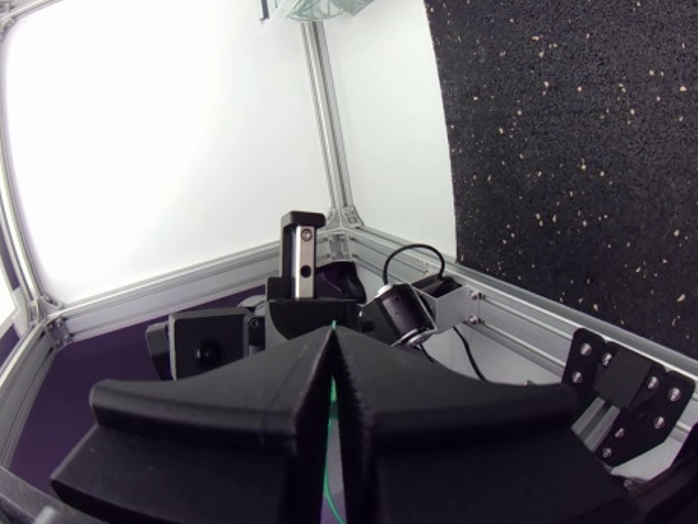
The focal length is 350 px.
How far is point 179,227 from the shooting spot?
666mm

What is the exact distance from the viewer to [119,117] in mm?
541

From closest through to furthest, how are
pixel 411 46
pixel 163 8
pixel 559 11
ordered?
1. pixel 559 11
2. pixel 411 46
3. pixel 163 8

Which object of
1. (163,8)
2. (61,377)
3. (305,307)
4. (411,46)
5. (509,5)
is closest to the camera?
(305,307)

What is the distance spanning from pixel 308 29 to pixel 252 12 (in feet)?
0.443

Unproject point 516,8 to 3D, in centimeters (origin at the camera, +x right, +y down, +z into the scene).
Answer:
(18.0, -26.1, 25.7)

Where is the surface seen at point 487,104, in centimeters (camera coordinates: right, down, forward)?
(16.5, -18.3, 35.1)

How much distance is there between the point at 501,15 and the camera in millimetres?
278

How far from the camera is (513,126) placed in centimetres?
33.3

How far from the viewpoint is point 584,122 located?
0.252 m

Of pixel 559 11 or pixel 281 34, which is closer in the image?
pixel 559 11

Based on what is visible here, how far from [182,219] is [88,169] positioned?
9.46 inches

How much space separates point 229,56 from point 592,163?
0.687 metres

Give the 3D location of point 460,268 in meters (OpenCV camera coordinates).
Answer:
(0.163, 0.010, 0.486)

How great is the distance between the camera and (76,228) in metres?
0.557

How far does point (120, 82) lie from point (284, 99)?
366 mm

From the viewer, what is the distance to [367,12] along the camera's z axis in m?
0.488

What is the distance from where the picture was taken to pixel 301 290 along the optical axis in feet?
0.607

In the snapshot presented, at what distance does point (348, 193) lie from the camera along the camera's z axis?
0.776m

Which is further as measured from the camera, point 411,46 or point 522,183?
point 411,46

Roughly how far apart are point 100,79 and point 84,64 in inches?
2.35

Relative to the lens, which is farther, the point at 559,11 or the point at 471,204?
the point at 471,204

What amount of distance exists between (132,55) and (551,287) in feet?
2.729
